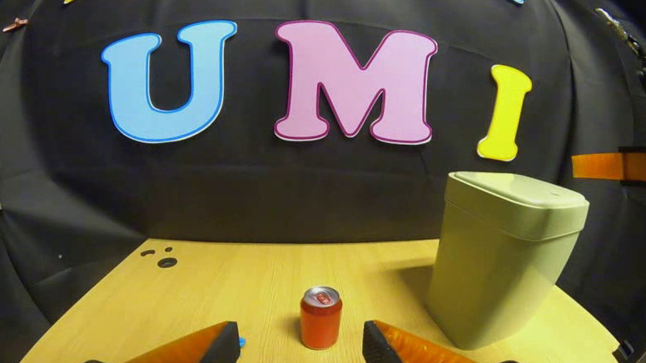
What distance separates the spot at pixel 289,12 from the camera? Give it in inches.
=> 18.5 inches.
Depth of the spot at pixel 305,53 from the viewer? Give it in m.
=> 0.507 metres.
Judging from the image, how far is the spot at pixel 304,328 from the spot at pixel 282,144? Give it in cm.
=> 42.0 centimetres.
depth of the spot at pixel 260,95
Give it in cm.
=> 53.3 centimetres.
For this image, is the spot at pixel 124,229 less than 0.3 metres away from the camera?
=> No.
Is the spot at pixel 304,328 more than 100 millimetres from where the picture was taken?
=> Yes.
